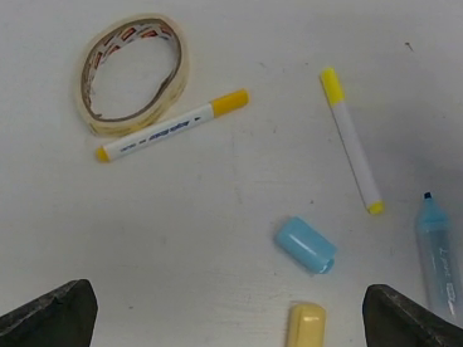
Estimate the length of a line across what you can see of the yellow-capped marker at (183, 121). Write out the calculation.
Actual span ~ 12.3 cm
Opposite edges: (96, 157), (247, 95)
Span in pixels = sqrt((247 - 96)**2 + (157 - 95)**2) = 163 px
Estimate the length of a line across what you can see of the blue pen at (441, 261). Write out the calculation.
Actual span ~ 2.4 cm
Opposite edges: (422, 264), (456, 259)
Span in pixels = sqrt((456 - 422)**2 + (264 - 259)**2) = 34 px
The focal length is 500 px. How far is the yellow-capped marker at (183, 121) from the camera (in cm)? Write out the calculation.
Depth = focal length * actual span / span in pixels = 500 * 12.3 / 163 = 37.7 cm
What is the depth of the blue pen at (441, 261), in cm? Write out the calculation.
Depth = focal length * actual span / span in pixels = 500 * 2.4 / 34 = 35.3 cm
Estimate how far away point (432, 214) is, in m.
0.364
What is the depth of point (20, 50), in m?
0.385
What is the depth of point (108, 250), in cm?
35.1
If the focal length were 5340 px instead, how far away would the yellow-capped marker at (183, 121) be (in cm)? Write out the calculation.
Depth = focal length * actual span / span in pixels = 5340 * 12.3 / 163 = 403.0 cm
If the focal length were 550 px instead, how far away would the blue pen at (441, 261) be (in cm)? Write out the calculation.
Depth = focal length * actual span / span in pixels = 550 * 2.4 / 34 = 38.8 cm
